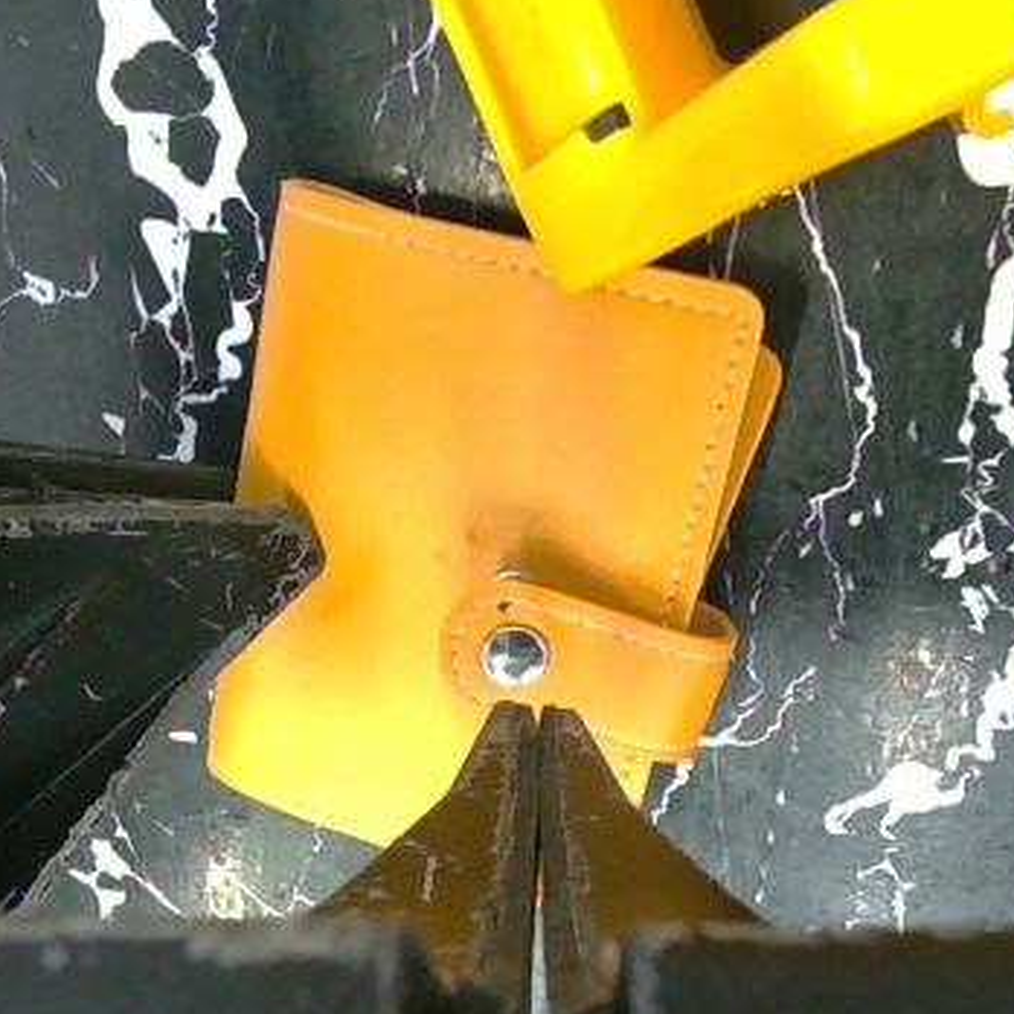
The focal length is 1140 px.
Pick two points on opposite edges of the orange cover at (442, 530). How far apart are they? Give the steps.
Actual size: about 7.6 cm
Opposite edges: (240, 496), (704, 574)
Size in the image = sqrt((704 - 240)^2 + (574 - 496)^2) = 471 px
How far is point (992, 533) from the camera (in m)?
0.165
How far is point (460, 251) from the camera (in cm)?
16.1
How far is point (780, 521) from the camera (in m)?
0.174
